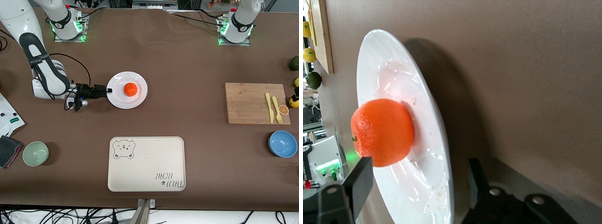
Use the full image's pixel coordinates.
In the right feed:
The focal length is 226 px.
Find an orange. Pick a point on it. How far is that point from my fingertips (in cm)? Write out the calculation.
Where the fingertips would meet: at (420, 168), depth ≈ 16.4 cm
Orange: at (383, 132), depth ≈ 22.0 cm
Forward = object depth − fingertip depth = 22.0 − 16.4 = 5.6 cm
Right of the fingertips ≈ -4.1 cm
Down from the fingertips ≈ -1.4 cm
Straight-line distance = √(forward² + right² + down²) = √(5.6² + (-4.1)² + (-1.4)²) = 7.1 cm
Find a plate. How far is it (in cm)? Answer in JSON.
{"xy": [422, 178], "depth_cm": 24.7}
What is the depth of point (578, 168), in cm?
10.7
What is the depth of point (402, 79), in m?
0.245
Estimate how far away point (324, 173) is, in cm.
79.4
